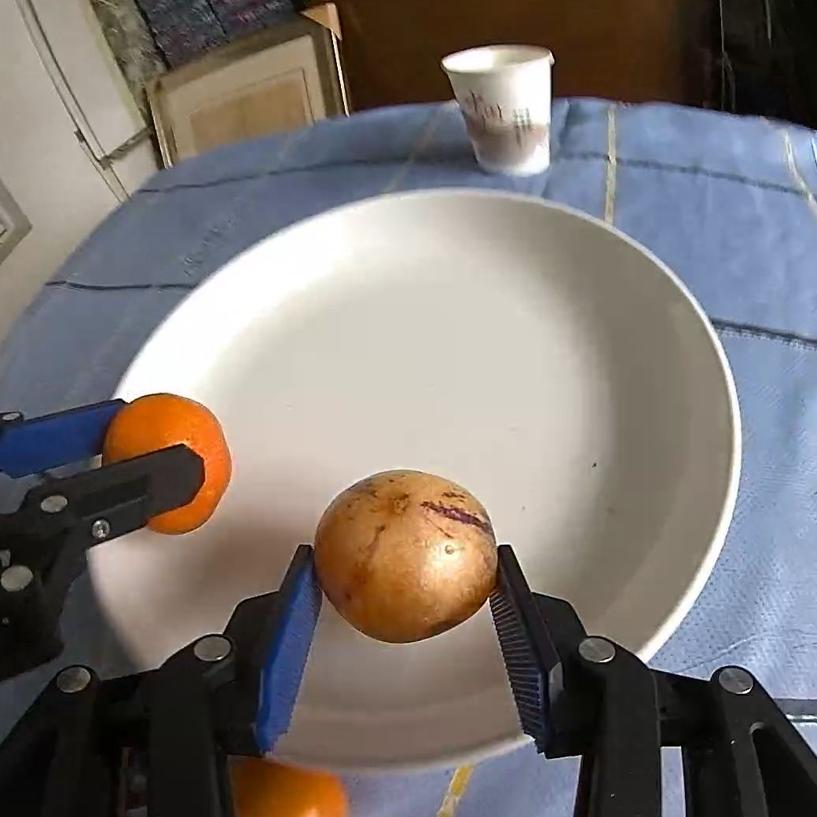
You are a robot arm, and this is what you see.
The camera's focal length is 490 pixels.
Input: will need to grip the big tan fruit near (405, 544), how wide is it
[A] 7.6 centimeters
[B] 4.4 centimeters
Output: B
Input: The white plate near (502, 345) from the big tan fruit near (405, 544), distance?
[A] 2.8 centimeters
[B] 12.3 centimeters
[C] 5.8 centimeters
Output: B
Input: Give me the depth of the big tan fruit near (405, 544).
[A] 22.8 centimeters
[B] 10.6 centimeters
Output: B
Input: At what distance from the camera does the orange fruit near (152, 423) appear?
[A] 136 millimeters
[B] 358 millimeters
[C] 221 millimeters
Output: A
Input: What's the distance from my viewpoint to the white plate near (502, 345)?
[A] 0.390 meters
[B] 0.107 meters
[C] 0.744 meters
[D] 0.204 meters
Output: D
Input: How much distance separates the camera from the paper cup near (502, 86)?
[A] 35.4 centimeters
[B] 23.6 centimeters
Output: B
